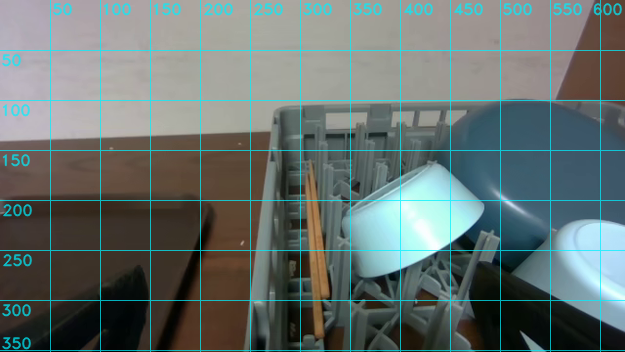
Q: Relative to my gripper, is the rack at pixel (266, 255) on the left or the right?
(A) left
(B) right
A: A
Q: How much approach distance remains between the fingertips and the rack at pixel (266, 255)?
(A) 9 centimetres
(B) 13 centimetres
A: A
